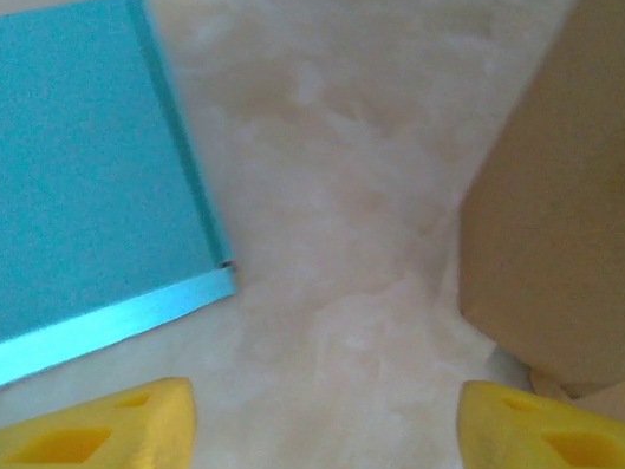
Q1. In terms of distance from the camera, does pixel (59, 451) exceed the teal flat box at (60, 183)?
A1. no

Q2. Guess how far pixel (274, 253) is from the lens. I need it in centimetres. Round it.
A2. 19

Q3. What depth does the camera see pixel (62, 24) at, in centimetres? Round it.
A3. 19

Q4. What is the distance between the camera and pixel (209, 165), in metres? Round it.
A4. 0.20

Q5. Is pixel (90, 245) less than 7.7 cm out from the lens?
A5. no

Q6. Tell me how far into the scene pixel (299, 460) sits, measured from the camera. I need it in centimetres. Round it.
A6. 17

